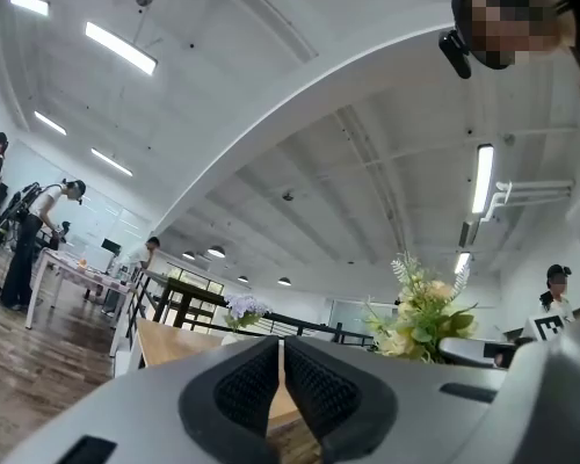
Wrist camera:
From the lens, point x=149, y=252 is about 2.55 m away.
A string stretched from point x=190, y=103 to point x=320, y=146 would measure 2.27 m.
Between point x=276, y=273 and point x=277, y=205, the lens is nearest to point x=277, y=205.
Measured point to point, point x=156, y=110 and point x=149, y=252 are 2.66 m apart.
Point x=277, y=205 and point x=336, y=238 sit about 2.09 m from each other.
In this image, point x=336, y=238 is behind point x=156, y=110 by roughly 2.82 m.
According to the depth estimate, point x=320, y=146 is 2.76 m from the camera.
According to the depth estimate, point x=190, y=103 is 2.35 m from the camera.
